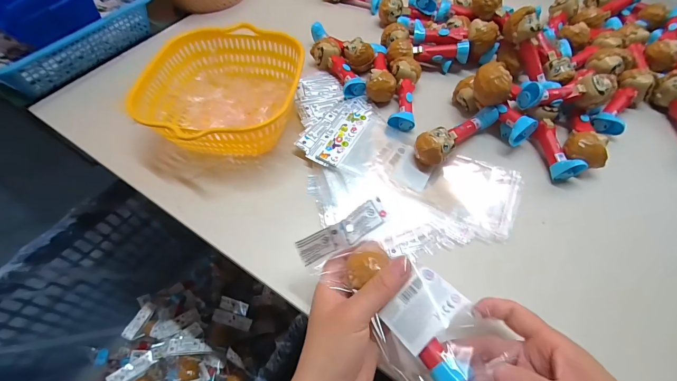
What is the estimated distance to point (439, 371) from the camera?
0.715 feet

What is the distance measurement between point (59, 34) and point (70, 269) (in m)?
0.60

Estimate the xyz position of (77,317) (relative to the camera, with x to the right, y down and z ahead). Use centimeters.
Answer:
(-73.2, 35.6, 87.8)

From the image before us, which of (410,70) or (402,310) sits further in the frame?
(410,70)

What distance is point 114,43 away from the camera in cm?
55.1

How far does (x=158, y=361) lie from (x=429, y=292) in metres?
0.75

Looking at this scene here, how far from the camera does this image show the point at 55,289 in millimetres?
788

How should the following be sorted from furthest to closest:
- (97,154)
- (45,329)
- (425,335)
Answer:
1. (45,329)
2. (97,154)
3. (425,335)

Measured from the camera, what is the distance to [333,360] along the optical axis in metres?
0.22

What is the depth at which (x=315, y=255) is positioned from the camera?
28.0 centimetres

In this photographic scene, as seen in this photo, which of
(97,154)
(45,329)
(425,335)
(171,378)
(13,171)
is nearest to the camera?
(425,335)

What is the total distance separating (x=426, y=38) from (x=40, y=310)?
42.17 inches

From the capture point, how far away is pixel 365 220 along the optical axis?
300 mm

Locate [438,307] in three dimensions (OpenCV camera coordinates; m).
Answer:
(0.075, 0.087, 0.234)

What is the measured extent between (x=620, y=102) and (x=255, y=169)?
0.51 meters

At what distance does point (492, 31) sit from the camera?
0.47m

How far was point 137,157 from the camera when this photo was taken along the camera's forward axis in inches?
16.58

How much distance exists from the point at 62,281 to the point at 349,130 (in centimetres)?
86.5

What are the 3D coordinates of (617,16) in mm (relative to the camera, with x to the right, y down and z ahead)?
(486, -305, 547)

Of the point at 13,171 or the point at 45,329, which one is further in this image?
the point at 13,171

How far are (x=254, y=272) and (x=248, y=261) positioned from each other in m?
0.01

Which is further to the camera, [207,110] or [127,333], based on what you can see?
[127,333]

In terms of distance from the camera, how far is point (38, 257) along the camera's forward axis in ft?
2.33
